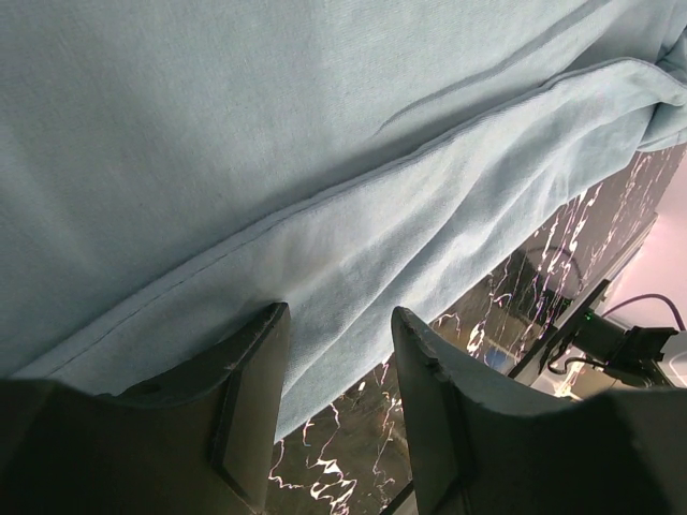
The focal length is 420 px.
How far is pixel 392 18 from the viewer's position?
0.123 m

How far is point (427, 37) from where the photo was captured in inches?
5.36

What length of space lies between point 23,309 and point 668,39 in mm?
368

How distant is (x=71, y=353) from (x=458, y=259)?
0.173m

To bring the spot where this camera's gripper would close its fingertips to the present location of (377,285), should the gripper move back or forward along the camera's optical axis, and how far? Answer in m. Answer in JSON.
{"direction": "forward", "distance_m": 0.022}

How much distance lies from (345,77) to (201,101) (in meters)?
0.045

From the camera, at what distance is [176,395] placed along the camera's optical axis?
0.227 feet

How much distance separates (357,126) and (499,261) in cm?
15.1

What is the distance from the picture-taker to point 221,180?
0.362ft

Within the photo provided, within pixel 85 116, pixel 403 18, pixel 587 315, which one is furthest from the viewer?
pixel 587 315

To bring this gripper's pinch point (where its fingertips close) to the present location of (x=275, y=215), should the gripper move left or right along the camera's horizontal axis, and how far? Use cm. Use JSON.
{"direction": "left", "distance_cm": 1.9}

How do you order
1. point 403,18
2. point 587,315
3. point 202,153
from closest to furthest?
point 202,153 → point 403,18 → point 587,315

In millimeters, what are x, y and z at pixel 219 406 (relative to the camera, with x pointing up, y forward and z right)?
(-25, 72, -22)

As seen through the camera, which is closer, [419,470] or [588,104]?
[419,470]

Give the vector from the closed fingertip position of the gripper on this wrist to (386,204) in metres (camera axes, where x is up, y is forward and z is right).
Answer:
(0.040, 0.002, 0.017)

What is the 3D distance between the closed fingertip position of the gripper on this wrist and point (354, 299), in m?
0.018

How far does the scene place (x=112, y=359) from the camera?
4.25 inches

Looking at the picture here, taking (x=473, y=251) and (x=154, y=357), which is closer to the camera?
(x=154, y=357)

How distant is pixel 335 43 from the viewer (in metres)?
0.114

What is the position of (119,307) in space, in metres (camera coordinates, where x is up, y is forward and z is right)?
(-0.012, 0.106, -0.057)

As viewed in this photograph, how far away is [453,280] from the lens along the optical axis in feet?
0.729

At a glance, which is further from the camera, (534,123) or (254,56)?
(534,123)

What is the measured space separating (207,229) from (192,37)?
0.047 m

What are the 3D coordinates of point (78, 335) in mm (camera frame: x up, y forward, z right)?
(-18, 102, -65)

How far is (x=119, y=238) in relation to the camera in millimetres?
99

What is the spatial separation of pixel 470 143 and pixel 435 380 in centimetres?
11.3

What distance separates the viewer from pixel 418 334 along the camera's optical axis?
11.2 centimetres
